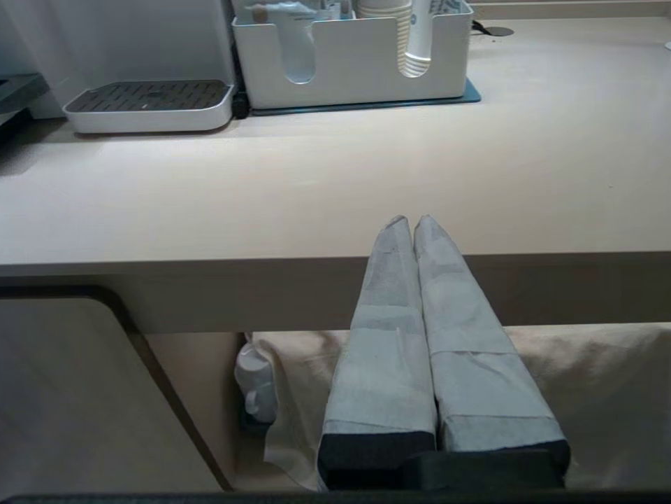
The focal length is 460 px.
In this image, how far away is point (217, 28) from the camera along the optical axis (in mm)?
548

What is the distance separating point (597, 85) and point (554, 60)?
10.8 cm

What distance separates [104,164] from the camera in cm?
50.9

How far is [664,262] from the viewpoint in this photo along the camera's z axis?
35.2cm

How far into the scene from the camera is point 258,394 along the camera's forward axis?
692 millimetres

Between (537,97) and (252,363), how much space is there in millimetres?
544

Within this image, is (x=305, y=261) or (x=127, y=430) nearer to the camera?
(x=305, y=261)

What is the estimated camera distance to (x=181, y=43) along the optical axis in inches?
22.70

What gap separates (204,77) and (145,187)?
210 millimetres

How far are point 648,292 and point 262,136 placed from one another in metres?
0.426

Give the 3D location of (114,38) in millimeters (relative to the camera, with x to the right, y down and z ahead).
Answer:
(-266, -259, 577)

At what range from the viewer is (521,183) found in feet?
1.403

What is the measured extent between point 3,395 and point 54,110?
339 millimetres

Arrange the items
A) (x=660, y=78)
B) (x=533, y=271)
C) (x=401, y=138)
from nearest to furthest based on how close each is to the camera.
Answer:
(x=533, y=271), (x=401, y=138), (x=660, y=78)

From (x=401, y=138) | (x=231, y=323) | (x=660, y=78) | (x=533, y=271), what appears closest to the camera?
(x=533, y=271)

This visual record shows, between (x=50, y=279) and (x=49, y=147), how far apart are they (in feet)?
0.717

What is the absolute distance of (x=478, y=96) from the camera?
583 mm

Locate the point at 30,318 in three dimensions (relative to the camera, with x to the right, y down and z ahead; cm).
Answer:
(-27.3, 6.0, 43.0)

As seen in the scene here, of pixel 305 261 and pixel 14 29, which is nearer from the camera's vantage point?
pixel 305 261

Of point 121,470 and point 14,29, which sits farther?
point 121,470

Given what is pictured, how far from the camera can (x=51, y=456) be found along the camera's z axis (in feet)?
2.065

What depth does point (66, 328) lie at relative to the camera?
43.7cm

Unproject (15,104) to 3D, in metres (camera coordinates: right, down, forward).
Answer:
(-0.345, -0.159, 0.522)
